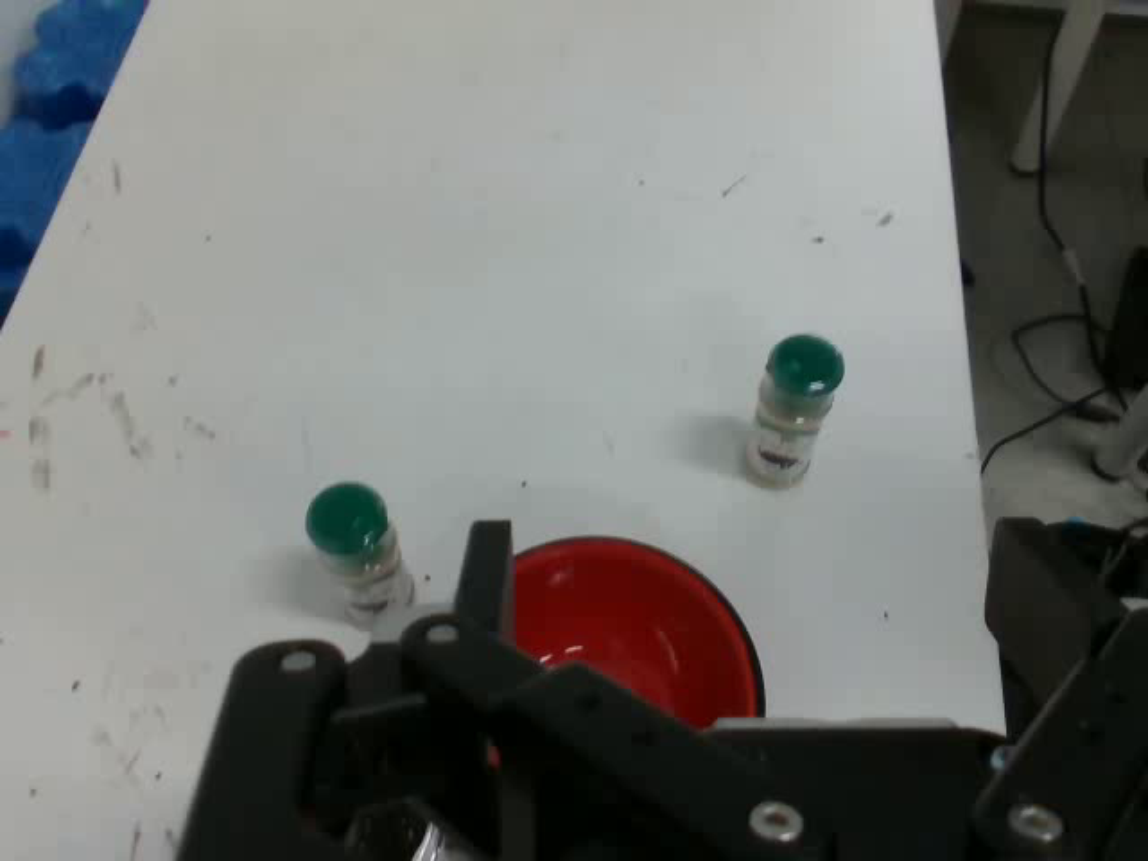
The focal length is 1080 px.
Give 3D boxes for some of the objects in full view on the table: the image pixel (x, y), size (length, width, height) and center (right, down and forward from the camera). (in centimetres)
- glass jar with green lid: [350, 528], [3.6, 3.5, 10.6], [-10.1, 6.8, 53.8] cm
- glass jar with green lid: [802, 375], [3.6, 3.6, 10.4], [11.3, -0.4, 57.3] cm

